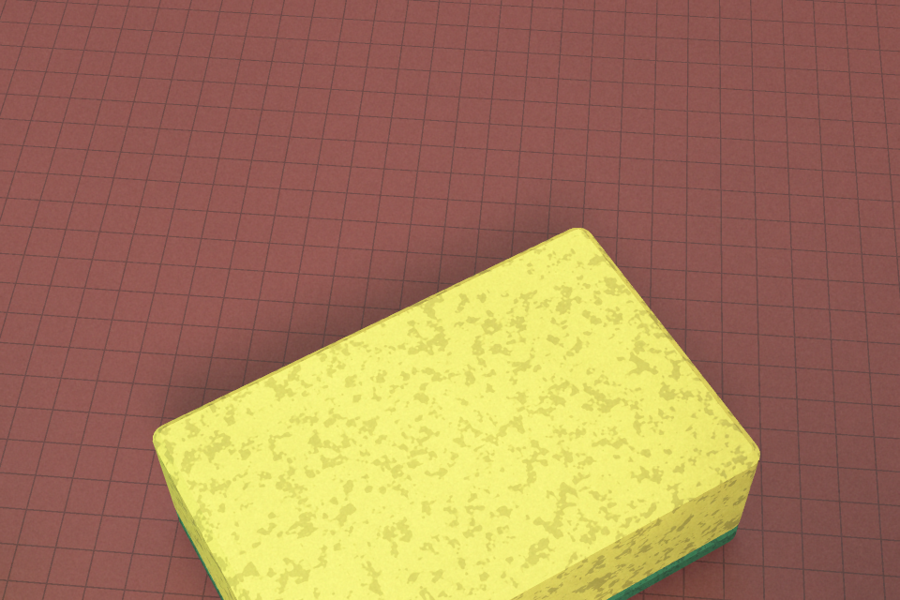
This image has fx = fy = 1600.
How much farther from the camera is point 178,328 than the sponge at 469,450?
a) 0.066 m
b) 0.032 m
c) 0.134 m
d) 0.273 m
a
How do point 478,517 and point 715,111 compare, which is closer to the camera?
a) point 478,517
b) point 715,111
a
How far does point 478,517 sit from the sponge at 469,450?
0.016 m
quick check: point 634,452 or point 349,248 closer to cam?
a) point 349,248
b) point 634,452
b
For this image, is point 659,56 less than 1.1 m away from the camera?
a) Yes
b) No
a
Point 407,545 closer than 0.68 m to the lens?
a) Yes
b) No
a
